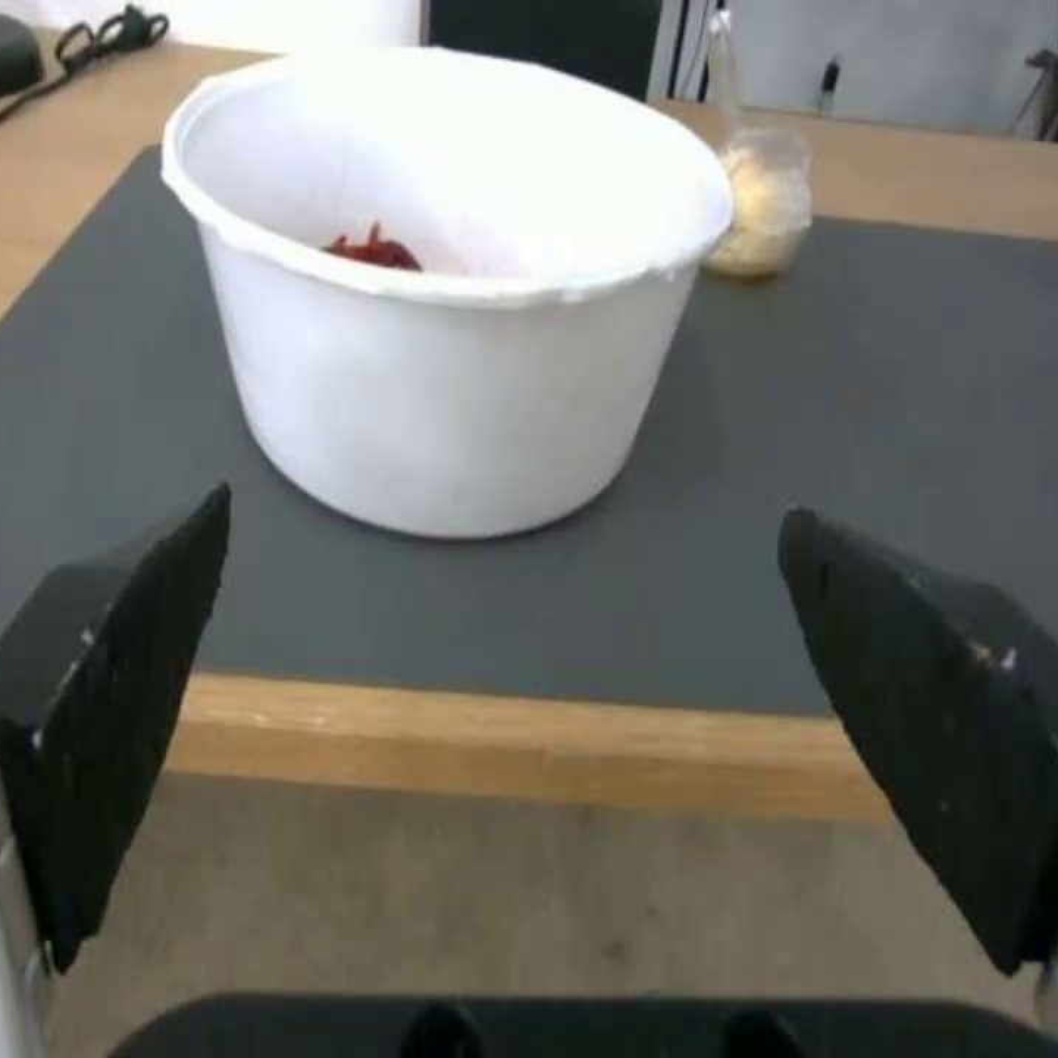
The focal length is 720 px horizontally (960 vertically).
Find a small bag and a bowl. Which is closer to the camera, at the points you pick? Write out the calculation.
Small bag: pixel (761, 206), depth ≈ 44.0 cm
Bowl: pixel (448, 324), depth ≈ 21.9 cm
Compare the depths: 21.9 < 44.0
Closer: bowl
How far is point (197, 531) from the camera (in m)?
0.114
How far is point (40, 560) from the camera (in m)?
0.259
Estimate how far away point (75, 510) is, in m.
0.277
